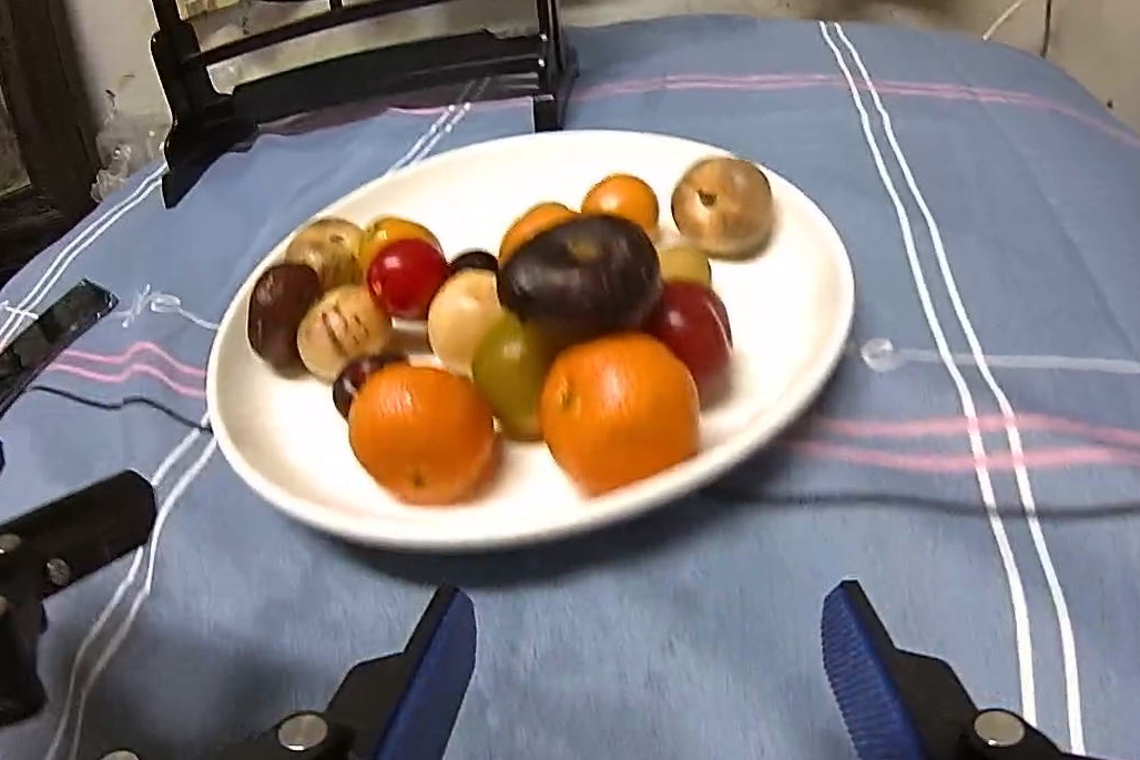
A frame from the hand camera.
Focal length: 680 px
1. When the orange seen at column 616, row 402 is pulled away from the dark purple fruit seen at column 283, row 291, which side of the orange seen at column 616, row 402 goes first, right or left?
right
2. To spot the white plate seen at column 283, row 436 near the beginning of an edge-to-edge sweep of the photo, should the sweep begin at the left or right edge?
left
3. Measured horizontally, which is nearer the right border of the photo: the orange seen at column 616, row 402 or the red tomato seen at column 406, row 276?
the orange
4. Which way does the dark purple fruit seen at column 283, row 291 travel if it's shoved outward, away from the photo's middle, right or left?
left
